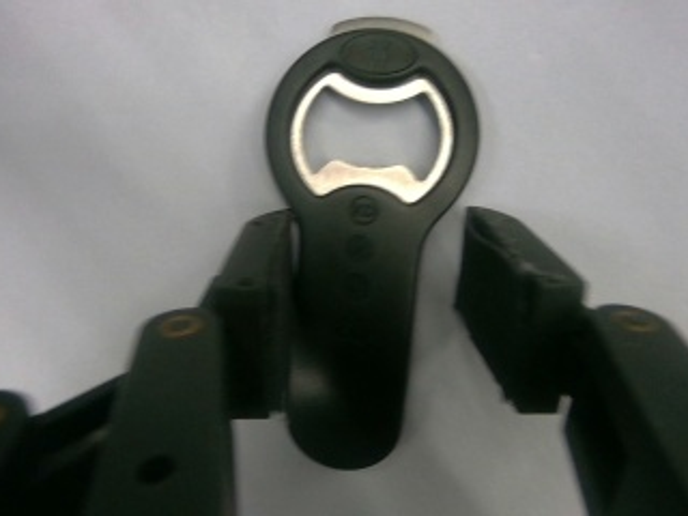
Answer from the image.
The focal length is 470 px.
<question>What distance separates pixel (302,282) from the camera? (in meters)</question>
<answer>0.090 m</answer>
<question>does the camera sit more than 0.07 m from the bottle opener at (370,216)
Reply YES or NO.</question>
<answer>YES</answer>
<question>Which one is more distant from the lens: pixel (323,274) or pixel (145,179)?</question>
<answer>Pixel (145,179)</answer>
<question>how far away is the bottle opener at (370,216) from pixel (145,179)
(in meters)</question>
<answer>0.058 m</answer>
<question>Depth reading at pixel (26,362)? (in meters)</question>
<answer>0.118 m</answer>
